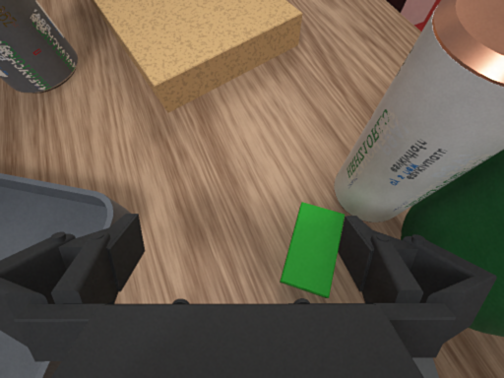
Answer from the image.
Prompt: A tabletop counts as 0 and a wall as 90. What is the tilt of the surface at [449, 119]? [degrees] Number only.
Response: 90

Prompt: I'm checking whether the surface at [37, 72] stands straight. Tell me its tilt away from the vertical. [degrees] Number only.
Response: 0

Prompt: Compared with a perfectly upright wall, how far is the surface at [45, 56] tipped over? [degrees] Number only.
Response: 0

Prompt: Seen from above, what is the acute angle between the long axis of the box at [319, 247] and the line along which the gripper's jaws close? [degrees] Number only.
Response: 72

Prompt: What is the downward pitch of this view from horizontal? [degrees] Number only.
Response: 66

